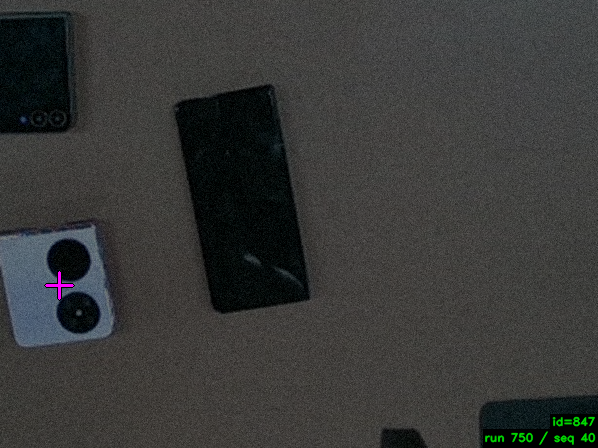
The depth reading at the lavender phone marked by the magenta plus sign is 55 cm.
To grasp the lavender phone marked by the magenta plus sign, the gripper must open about 8 cm.
